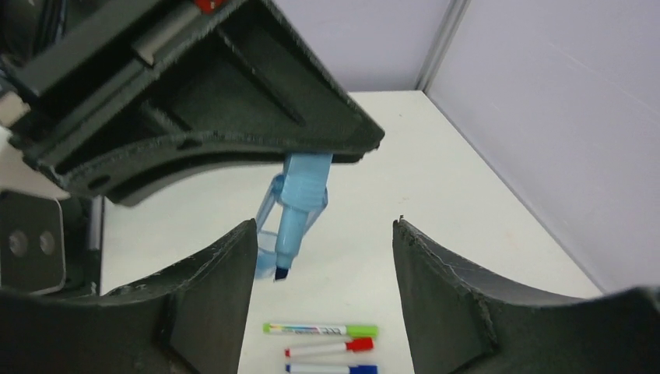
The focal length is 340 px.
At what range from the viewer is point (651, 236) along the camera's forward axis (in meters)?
0.49

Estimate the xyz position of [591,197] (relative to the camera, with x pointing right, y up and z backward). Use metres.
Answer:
(0.444, -0.016, -0.561)

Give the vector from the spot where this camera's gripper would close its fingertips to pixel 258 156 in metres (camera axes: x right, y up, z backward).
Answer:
(-0.029, 0.031, 0.000)

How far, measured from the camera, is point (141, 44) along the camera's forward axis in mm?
116

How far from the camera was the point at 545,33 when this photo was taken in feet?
1.95

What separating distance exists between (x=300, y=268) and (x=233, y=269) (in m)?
0.36

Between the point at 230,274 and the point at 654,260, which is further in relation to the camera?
the point at 654,260

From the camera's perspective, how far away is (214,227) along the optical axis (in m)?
0.47

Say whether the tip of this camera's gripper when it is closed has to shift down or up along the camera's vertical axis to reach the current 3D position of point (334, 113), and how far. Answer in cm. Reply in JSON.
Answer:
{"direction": "up", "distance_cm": 4.9}

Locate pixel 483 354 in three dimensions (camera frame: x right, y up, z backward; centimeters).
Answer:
(2.9, -3.1, -6.3)

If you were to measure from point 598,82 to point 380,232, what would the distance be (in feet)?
1.38

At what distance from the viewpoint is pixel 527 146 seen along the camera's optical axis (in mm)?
655

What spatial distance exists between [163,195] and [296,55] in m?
0.43

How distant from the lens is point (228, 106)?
0.13 m

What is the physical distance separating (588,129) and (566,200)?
5.07 inches

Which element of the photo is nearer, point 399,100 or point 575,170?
point 575,170

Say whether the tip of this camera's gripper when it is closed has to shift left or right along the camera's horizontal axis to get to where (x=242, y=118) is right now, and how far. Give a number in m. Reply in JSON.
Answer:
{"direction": "left", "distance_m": 0.033}

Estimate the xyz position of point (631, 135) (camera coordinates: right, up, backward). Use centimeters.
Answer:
(45.6, 8.0, -50.1)

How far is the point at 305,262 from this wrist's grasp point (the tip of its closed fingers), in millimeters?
329

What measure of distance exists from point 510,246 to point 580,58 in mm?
330

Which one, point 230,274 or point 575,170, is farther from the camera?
point 575,170

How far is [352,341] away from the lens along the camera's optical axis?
39.9 cm

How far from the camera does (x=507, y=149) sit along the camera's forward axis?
69.9 cm

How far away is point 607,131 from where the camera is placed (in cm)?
52.8

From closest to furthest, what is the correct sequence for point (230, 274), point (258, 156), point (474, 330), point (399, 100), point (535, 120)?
1. point (474, 330)
2. point (230, 274)
3. point (258, 156)
4. point (535, 120)
5. point (399, 100)

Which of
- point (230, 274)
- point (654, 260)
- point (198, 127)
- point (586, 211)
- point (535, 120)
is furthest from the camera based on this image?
point (535, 120)

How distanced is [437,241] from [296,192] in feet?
1.47
